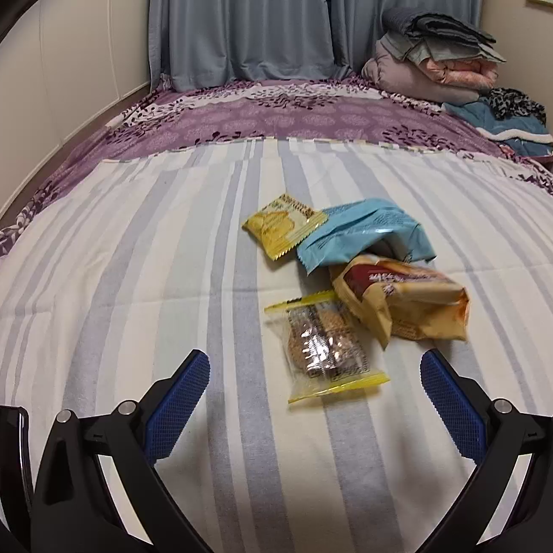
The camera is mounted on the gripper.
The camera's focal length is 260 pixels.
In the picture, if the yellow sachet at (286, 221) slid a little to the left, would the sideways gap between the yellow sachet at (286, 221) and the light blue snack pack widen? yes
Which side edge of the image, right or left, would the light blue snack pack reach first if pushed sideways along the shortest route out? right
